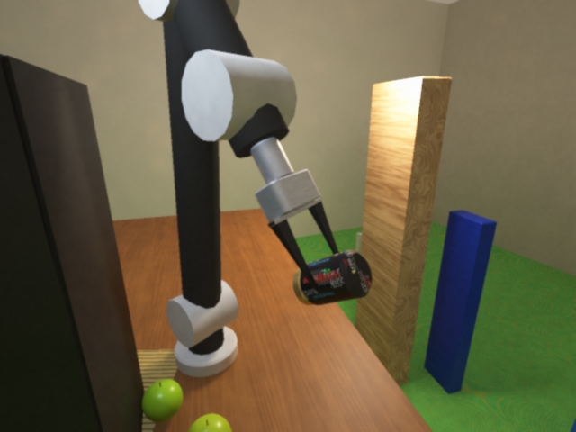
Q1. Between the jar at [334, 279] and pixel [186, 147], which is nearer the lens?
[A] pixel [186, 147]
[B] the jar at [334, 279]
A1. B

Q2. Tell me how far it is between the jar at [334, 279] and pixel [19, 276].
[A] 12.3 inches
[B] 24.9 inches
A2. A

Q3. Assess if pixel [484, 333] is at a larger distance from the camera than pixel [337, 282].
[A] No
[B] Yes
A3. B

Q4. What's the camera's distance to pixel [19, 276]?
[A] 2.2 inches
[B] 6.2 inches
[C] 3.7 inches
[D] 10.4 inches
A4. D

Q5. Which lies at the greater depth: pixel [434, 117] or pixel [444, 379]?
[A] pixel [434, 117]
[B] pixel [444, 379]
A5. B

